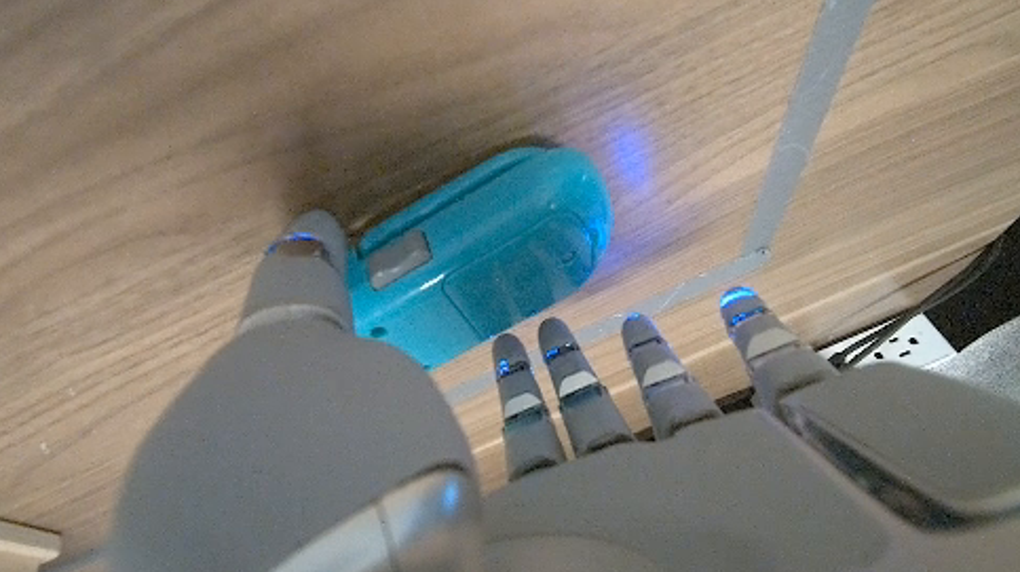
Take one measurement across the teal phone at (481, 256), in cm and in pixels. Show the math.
Real span ≈ 4.7 cm
Edge pixels: (442, 187), (519, 322)
Span in pixels = √((519 − 442)² + (322 − 187)²) = 155 px
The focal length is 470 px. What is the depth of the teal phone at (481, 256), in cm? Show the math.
Depth = focal length × real span ÷ span in pixels = 470 × 4.7 ÷ 155 = 14.3 cm
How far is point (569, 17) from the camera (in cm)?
11.8
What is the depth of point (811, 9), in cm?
13.8
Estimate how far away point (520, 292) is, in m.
0.15
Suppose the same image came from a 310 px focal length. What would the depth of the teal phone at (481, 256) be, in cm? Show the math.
Depth = focal length × real span ÷ span in pixels = 310 × 4.7 ÷ 155 = 9.4 cm
